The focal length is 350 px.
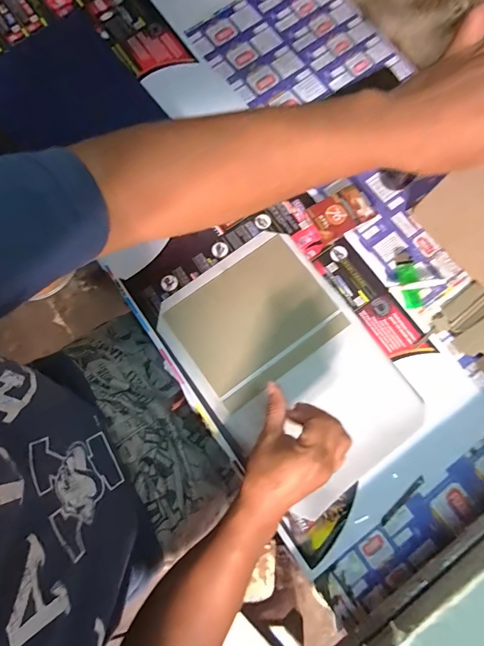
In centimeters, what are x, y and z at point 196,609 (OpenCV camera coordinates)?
(-4.2, 26.6, 33.6)

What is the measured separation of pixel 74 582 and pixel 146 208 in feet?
0.99

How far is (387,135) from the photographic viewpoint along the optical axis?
0.815 feet

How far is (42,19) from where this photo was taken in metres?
0.60

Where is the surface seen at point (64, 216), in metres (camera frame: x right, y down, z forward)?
(-0.120, -0.072, 0.239)

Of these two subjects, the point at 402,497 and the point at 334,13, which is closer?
the point at 402,497

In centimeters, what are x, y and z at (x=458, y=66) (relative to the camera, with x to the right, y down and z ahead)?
(15.3, -18.2, 24.3)

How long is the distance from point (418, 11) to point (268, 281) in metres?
0.56

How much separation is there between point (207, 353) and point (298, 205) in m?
0.26

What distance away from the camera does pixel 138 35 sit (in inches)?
23.32

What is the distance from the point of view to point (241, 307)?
0.51m

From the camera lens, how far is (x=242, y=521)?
0.35 m

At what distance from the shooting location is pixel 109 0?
1.986ft

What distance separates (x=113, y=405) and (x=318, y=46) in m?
0.67

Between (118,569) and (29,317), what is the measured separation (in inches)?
44.12

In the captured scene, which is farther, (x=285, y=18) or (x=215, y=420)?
(x=285, y=18)

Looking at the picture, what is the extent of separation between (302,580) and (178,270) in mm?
438

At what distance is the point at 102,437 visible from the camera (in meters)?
0.43

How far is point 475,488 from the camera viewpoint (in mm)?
462

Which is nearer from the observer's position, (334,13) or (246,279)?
(246,279)

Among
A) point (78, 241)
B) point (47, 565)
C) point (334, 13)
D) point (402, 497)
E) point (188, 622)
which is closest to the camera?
point (78, 241)

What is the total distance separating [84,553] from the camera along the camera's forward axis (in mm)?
324

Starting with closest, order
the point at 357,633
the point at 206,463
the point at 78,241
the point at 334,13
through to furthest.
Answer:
the point at 78,241
the point at 357,633
the point at 206,463
the point at 334,13
